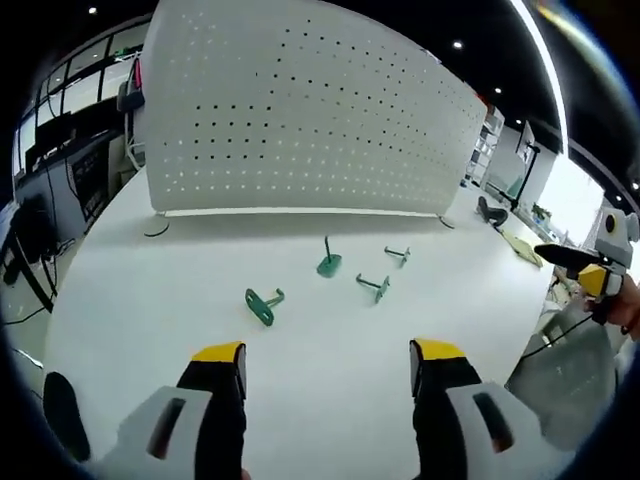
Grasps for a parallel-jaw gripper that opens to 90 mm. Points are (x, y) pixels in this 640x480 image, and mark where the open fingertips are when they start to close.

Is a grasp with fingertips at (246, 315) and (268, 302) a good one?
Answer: Yes

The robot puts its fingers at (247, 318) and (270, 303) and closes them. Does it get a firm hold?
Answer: Yes

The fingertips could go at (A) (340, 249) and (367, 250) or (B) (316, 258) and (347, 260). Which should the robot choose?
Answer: B

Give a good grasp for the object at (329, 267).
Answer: [[313, 253], [347, 269]]

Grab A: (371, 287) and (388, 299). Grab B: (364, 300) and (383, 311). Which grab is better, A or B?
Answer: A

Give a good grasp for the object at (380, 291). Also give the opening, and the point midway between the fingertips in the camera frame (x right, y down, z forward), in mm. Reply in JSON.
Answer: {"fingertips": [[370, 287], [389, 298]], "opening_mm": 30, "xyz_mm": [72, 62, 263]}

